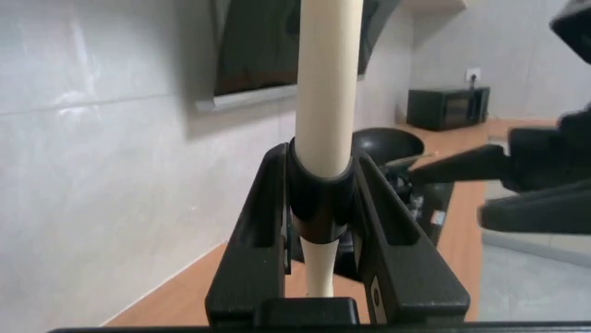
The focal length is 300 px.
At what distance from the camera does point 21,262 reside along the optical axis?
43.9cm

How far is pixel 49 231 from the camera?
1.524 feet

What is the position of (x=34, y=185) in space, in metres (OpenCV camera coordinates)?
(-0.394, 0.026, 0.438)

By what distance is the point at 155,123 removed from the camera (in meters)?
0.60

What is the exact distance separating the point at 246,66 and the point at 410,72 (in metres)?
1.74

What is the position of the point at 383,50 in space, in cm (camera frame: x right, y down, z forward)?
(45.3, -60.4, 152.0)

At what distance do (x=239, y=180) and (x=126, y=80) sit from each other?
1.359ft

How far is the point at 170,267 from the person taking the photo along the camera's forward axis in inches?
27.02

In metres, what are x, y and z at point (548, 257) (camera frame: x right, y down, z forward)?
(1.400, 0.495, 1.606)

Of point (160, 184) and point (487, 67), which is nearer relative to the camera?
point (160, 184)

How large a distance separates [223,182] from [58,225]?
15.25 inches

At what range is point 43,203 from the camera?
0.45 meters

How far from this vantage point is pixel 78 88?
1.539ft

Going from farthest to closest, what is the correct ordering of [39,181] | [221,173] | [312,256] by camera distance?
[221,173] > [39,181] > [312,256]

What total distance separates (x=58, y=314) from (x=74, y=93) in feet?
1.23

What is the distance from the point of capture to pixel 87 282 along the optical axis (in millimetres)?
529

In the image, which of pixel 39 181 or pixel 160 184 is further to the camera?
pixel 160 184

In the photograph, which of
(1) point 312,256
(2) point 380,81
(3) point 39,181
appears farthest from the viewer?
(2) point 380,81

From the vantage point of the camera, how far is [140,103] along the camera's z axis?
56.5cm

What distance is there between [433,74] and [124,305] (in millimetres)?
2111

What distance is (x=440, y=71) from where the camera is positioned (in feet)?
6.48

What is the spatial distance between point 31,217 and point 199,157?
341mm

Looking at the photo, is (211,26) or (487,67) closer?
(211,26)
